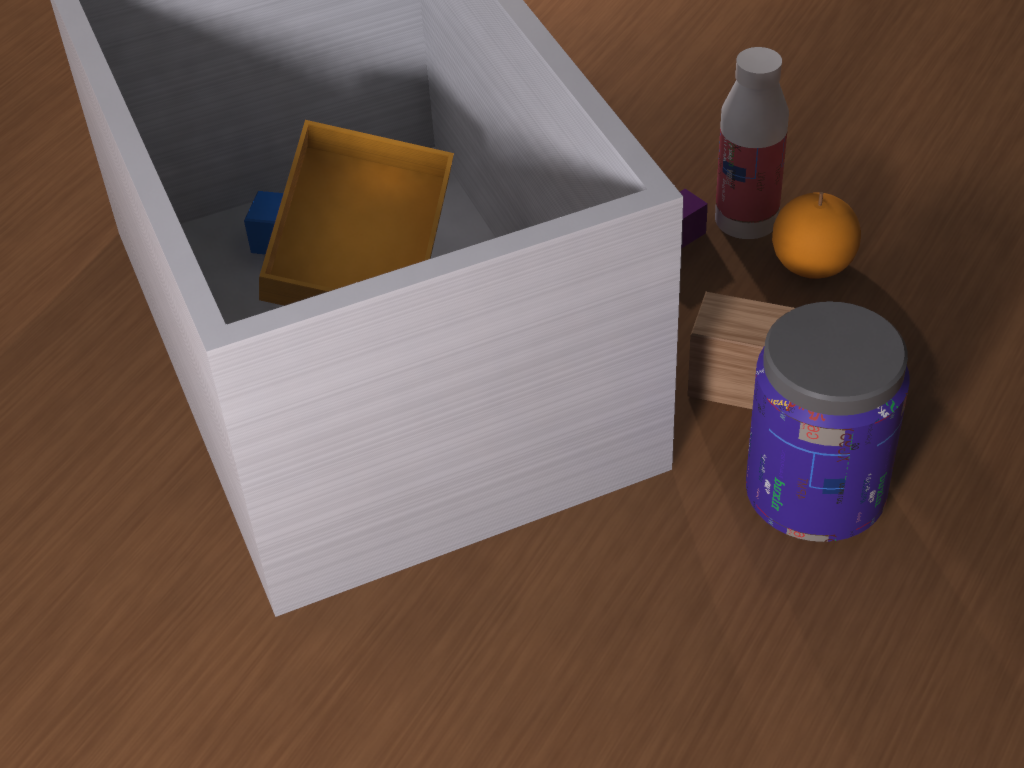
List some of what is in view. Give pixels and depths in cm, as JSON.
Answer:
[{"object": "bottle", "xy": [752, 147], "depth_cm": 108.5}, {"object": "jar", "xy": [826, 420], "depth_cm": 87.6}]

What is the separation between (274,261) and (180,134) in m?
0.183

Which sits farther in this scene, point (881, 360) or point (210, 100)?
point (210, 100)

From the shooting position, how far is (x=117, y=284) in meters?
1.142

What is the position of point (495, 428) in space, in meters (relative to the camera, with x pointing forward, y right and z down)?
(0.903, -0.009, 0.025)

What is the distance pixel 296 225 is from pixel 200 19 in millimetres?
172

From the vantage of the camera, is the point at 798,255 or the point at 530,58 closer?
the point at 530,58

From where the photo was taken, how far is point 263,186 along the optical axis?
3.898 feet

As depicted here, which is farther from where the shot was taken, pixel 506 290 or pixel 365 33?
pixel 365 33

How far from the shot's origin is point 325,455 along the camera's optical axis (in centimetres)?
86.0

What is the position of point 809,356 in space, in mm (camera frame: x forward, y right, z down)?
(886, 165, -15)

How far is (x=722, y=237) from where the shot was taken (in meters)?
1.147

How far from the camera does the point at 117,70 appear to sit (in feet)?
3.524

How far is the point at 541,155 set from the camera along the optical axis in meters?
0.993

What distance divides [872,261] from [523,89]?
298 mm

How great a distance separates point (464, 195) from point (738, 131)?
21.9 centimetres

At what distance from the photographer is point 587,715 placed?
87.9 cm

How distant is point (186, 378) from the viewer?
99.0cm
